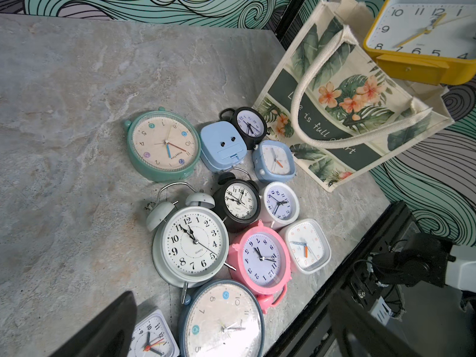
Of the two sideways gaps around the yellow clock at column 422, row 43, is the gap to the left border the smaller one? No
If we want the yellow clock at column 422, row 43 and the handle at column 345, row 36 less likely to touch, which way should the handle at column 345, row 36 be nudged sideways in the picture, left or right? Left
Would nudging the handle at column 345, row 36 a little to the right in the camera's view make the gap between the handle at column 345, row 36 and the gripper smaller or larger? Larger
